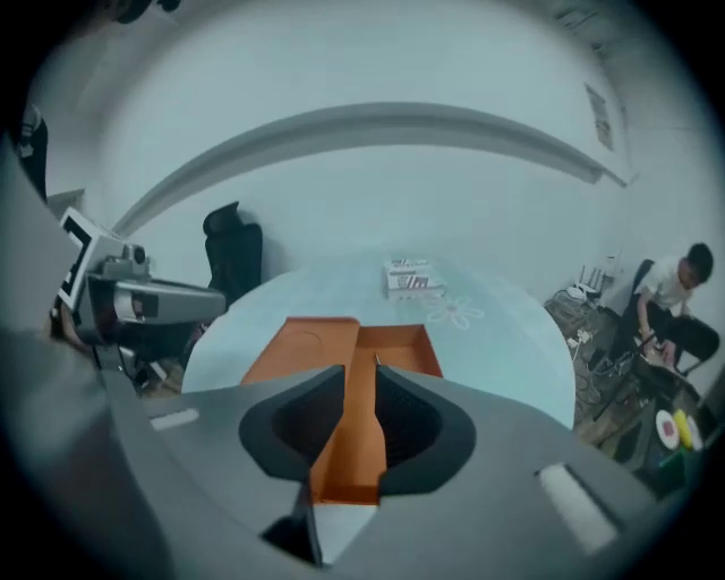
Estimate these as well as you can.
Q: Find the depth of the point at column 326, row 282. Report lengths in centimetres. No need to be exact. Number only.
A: 64
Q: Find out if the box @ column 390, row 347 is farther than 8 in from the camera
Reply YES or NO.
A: YES
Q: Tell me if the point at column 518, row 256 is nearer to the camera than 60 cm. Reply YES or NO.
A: NO
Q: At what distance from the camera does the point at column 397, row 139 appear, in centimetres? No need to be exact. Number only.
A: 72
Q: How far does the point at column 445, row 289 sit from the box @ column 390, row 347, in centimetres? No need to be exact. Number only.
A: 27
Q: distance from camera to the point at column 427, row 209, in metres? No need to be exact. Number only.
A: 0.86
